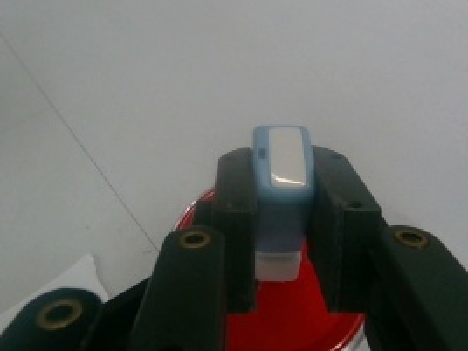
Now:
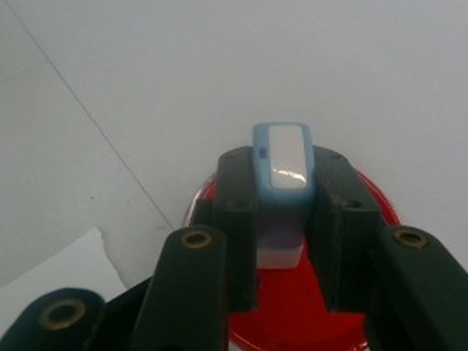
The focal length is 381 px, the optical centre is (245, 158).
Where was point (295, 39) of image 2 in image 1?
[275, 73]
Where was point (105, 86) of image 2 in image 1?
[101, 126]
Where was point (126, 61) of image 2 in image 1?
[121, 103]
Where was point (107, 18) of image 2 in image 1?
[104, 65]
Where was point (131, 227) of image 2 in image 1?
[122, 253]
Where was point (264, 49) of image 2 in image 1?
[246, 84]
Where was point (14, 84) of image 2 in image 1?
[21, 128]
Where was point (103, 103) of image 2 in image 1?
[99, 141]
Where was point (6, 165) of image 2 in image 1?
[11, 200]
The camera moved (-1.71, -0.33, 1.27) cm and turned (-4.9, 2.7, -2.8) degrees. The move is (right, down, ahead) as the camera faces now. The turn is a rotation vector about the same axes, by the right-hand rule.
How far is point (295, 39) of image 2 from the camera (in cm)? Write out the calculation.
Match in image 1: (275, 73)
Lens distortion: small
Without the rotation = (275, 73) rotated by (4.9, -2.7, 2.8) degrees = (262, 40)
Disparity in x = 262 − 295 = -33 px
Pixels from centre = 262 − 245 = 17 px
Depth = (focal length × move right − pixels from centre × move ahead) / disparity = (381 × (-1.71) − 17 × 1.27) / (-33) = (-651.51 − 21.59) / (-33) = -673.1 / (-33) = 20.4 cm
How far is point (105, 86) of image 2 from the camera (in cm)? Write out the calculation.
Match in image 1: (101, 126)
Lens distortion: small
Without the rotation = (101, 126) rotated by (4.9, -2.7, 2.8) degrees = (81, 84)
Disparity in x = 81 − 105 = -24 px
Pixels from centre = 81 − 245 = -164 px
Depth = (focal length × move right − pixels from centre × move ahead) / disparity = (381 × (-1.71) − (-164) × 1.27) / (-24) = (-651.51 − (-208.28)) / (-24) = -443.23 / (-24) = 18.5 cm
